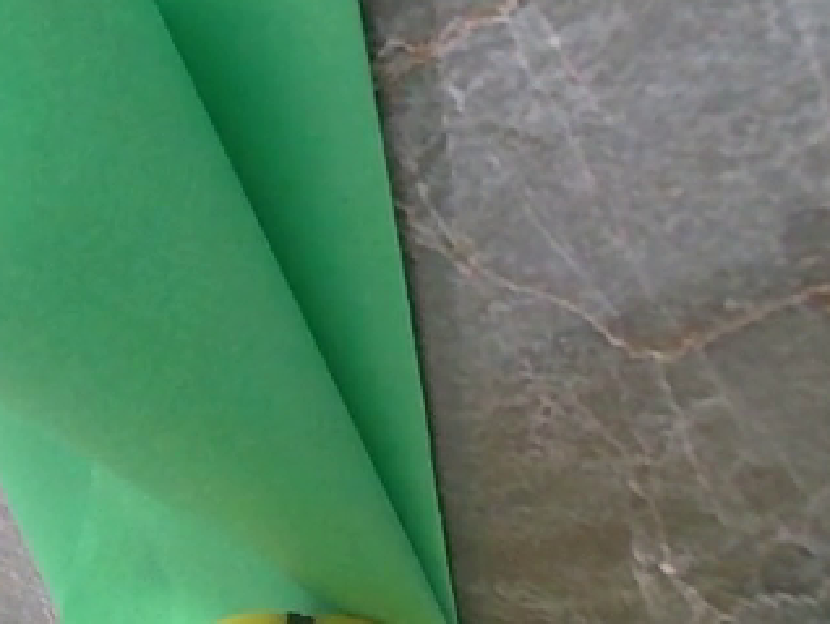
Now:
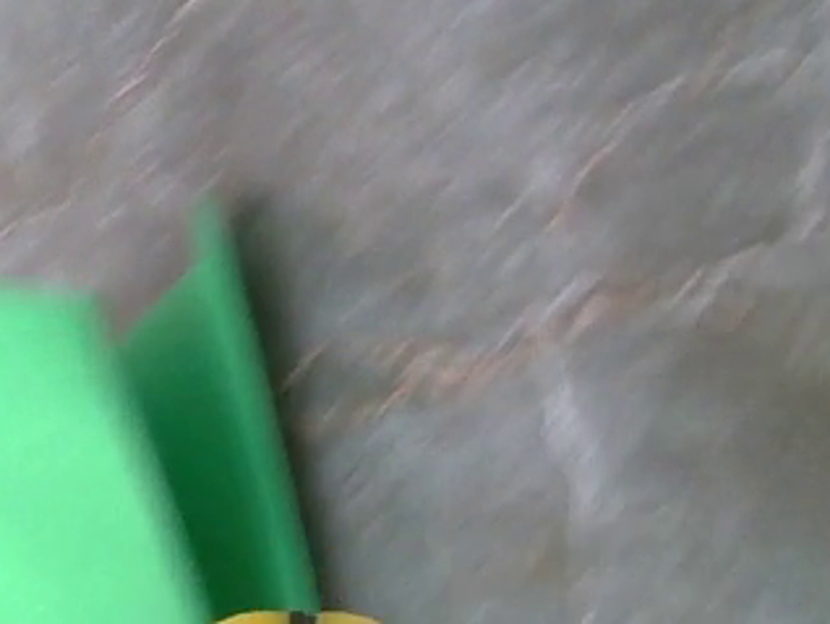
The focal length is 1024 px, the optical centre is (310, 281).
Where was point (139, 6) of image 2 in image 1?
out of view
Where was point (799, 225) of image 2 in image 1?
out of view
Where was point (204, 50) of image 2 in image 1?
out of view
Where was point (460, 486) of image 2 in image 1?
[680, 143]
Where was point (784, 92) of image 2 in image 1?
out of view
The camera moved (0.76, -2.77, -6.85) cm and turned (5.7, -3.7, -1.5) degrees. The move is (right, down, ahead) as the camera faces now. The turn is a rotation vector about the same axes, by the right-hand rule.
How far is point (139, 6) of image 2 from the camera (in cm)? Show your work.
Match in image 1: out of view, so can't triangulate
Depth by eye: about 15.3 cm
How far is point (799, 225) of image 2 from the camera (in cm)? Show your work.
Match in image 1: out of view, so can't triangulate
Depth by eye: about 9.7 cm
